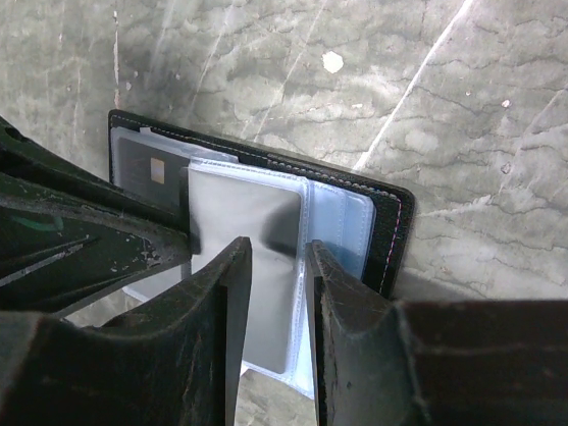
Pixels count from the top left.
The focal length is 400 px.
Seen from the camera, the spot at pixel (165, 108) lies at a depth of 18.4 cm.
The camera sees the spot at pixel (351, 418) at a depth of 6.2 cm.
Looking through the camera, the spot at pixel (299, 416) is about 19.4 cm away.
